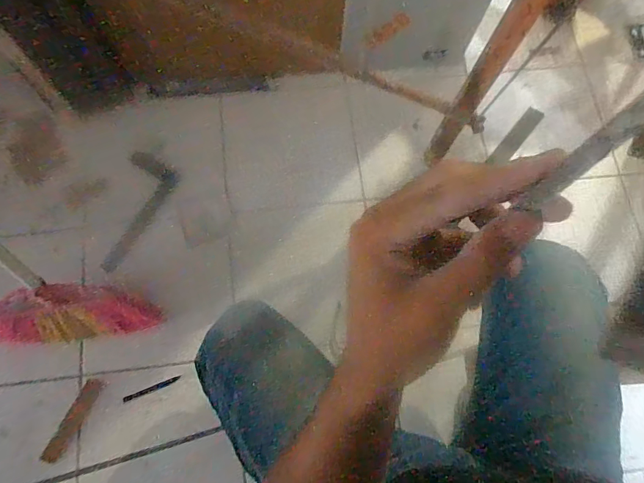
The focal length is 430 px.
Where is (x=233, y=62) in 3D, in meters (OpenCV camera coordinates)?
(-0.180, -0.363, 0.875)

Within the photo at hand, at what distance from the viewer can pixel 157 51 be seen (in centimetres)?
77.4

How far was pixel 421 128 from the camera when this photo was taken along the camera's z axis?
3.221 ft

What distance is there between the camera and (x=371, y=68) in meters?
0.941

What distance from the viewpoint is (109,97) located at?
74.4 centimetres

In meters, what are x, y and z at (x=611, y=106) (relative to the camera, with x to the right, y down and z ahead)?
(0.682, -0.319, 1.020)

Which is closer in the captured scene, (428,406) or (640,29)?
(428,406)

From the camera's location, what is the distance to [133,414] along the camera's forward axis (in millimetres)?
794

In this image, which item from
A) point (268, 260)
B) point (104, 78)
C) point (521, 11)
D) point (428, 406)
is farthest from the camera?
point (268, 260)

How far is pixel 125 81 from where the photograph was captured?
0.761 meters

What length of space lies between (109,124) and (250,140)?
28.0 centimetres

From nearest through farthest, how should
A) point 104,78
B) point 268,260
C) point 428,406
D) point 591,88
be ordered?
point 104,78
point 428,406
point 268,260
point 591,88

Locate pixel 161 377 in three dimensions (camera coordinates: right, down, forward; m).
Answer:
(-0.316, 0.266, 0.848)

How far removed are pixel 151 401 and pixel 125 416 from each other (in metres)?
0.054

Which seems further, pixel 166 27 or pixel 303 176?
pixel 303 176

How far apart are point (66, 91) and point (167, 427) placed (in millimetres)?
624

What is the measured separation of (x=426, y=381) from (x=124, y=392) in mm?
557

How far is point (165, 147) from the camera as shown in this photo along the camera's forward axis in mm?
858

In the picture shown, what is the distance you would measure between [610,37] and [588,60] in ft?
0.266

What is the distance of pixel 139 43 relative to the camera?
2.433ft

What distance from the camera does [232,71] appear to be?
886 millimetres

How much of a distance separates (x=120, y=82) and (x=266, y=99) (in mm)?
297
